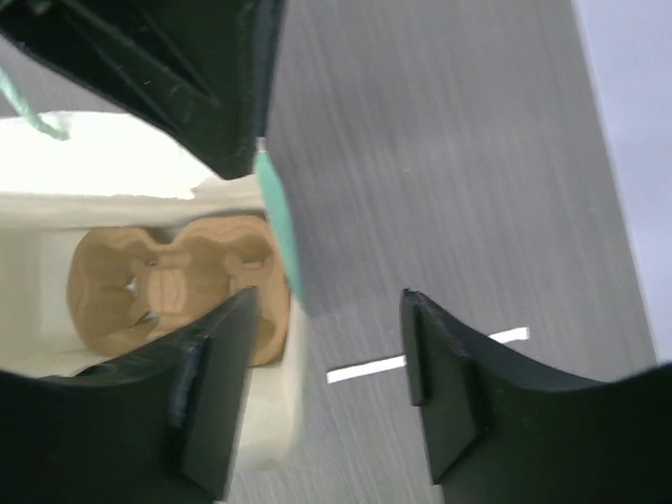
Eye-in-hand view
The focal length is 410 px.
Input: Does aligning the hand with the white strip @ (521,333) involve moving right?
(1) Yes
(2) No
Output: 1
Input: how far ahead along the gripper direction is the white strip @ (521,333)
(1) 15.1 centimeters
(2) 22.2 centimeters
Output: 1
